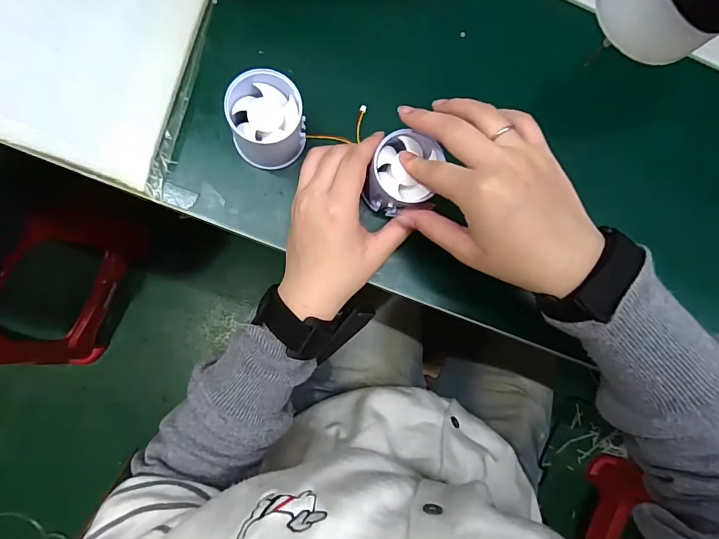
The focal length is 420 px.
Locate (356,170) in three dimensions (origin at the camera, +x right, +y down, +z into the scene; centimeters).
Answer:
(-0.2, -6.7, 28.4)

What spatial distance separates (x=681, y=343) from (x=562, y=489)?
1132 mm

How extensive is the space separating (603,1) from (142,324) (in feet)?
3.653

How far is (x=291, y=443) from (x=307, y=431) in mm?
22

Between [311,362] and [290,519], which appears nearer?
[290,519]

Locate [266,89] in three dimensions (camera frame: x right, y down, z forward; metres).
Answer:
(-0.066, -0.126, 0.298)

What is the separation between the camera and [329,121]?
342mm

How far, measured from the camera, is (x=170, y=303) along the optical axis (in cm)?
105.6

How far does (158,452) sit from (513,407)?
1.358 ft

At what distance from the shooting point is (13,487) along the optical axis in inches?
39.27

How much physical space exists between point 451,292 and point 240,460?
210mm

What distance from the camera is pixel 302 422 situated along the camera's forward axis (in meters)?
0.472

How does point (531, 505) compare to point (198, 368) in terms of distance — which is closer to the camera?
point (198, 368)

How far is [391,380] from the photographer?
0.540 meters

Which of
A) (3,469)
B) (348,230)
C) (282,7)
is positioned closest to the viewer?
(348,230)

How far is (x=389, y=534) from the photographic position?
246mm

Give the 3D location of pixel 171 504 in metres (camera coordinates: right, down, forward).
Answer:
(-0.124, 0.156, 0.280)

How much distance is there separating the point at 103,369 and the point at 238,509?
37.65 inches

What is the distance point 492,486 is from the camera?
0.423 m

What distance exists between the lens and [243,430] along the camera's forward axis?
31.5cm

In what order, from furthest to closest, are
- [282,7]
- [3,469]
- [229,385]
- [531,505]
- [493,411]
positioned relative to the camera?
[3,469]
[493,411]
[531,505]
[282,7]
[229,385]

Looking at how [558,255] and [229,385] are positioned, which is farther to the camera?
[229,385]

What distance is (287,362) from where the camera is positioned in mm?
311
